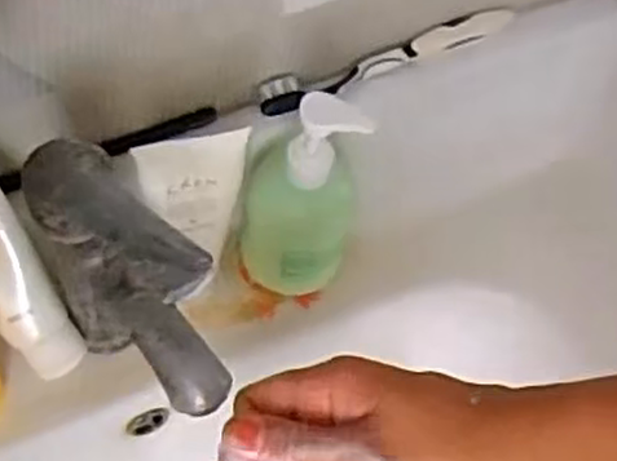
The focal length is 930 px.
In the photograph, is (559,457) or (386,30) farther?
(386,30)

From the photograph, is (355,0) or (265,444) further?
(355,0)

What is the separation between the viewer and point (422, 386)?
14.65 inches

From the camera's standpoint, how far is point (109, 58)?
504mm

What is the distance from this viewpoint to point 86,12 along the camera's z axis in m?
0.471

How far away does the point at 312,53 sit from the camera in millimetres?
583

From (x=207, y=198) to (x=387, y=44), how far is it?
0.174 meters

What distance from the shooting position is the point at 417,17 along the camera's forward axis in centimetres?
61.2

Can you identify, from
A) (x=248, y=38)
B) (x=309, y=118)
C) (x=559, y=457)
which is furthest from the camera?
(x=248, y=38)

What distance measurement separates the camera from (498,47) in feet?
2.109

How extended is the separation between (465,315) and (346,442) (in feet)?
0.894

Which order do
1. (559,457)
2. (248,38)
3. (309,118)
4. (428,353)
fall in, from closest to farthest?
(559,457) < (309,118) < (248,38) < (428,353)

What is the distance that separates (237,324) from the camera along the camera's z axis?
1.909 ft

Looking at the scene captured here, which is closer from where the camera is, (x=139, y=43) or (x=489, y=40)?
(x=139, y=43)

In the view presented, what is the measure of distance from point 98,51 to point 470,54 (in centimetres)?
25.9

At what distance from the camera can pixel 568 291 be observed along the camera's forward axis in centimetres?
61.9

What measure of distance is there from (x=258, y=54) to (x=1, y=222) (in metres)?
0.180

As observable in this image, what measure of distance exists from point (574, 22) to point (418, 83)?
0.127 meters

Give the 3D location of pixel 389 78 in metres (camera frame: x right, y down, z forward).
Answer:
(0.051, -0.097, 0.614)

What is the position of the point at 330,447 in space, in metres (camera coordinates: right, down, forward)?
(0.009, 0.084, 0.355)

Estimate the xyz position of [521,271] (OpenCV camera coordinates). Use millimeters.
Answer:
(139, 28, 623)

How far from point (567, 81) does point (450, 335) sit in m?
0.191

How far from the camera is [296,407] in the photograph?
1.228 ft
